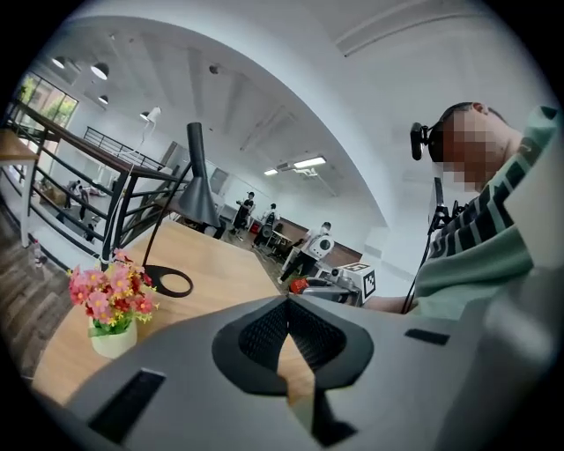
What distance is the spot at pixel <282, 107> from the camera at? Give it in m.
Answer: about 2.332 m
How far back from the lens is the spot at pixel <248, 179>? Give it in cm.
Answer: about 564.7 cm
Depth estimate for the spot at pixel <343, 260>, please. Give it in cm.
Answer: about 311.2 cm
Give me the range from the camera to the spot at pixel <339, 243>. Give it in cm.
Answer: about 334.5 cm
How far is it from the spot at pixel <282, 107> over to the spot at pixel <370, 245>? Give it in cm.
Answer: about 356.5 cm
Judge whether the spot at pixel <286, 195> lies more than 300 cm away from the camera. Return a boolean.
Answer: true
